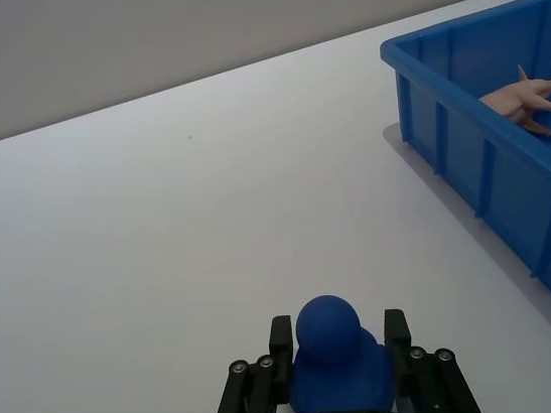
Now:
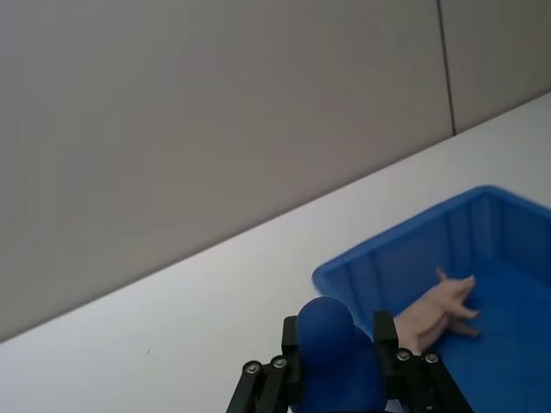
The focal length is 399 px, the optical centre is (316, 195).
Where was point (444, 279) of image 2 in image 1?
[525, 79]
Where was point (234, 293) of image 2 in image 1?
[279, 95]
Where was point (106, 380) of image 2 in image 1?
[146, 152]
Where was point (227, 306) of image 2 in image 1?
[271, 104]
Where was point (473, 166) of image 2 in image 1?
out of view
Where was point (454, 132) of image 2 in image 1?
out of view
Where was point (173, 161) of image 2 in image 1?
out of view
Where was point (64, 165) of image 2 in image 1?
out of view
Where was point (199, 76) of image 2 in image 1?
out of view
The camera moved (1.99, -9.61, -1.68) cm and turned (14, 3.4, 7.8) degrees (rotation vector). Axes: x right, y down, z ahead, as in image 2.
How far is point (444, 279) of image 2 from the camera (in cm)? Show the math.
Match in image 1: (525, 79)
Lens distortion: small
Without the rotation = (525, 79) rotated by (-14, -3.4, -7.8) degrees = (477, 158)
Parallax in y = 158 - 279 = -121 px
Pixels from centre = 158 - 195 = -37 px
Depth = (focal length * move down - pixels from centre * move ahead) / parallax = (399 * (-9.61) - (-37) * (-1.68)) / (-121) = (-3834.39 - 62.16) / (-121) = -3896.55 / (-121) = 32.2 cm
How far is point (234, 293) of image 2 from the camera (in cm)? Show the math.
Match in image 1: (279, 95)
Lens distortion: small
Without the rotation = (279, 95) rotated by (-14, -3.4, -7.8) degrees = (250, 201)
Parallax in y = 201 - 293 = -92 px
Pixels from centre = 201 - 195 = 6 px
Depth = (focal length * move down - pixels from centre * move ahead) / parallax = (399 * (-9.61) - 6 * (-1.68)) / (-92) = (-3834.39 - (-10.08)) / (-92) = -3824.31 / (-92) = 41.6 cm
